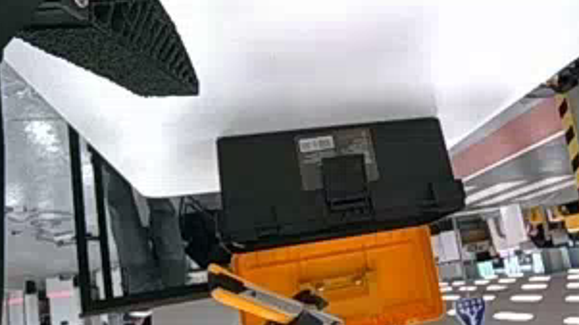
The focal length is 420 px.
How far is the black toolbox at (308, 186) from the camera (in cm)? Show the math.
Physical span ≈ 32.8 cm
Edges: (222, 195), (451, 172)
Span in pixels = √((451 - 222)² + (195 - 172)²) = 230 px
Distance = focal length × physical span / span in pixels = 420 × 32.8 / 230 = 59.9 cm
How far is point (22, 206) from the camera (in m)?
3.276
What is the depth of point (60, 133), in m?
2.136
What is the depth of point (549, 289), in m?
10.020
